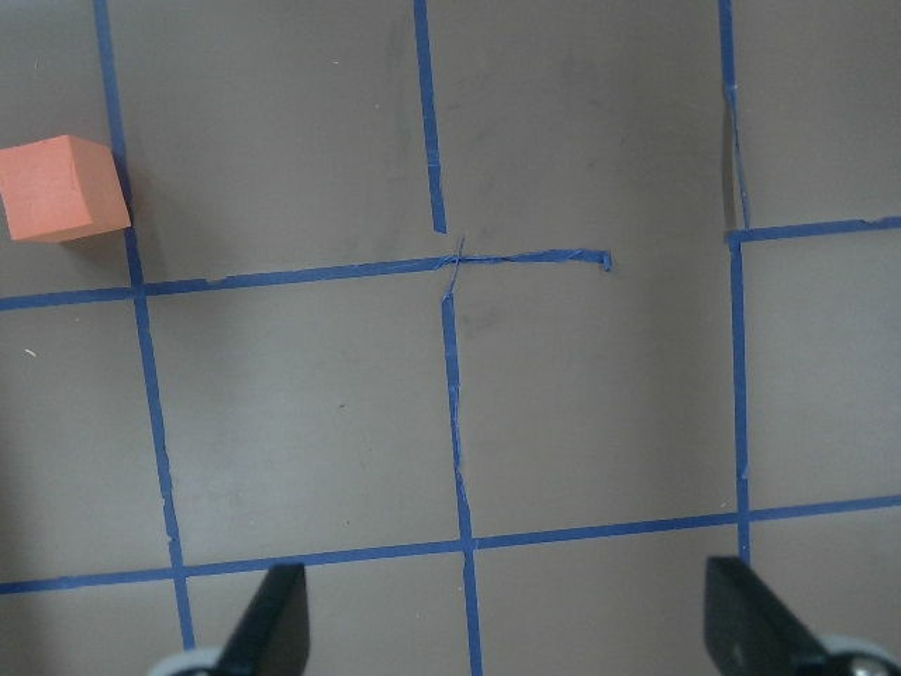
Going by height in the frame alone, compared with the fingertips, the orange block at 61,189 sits higher.
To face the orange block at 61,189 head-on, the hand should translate 286 millimetres left and 131 millimetres up.
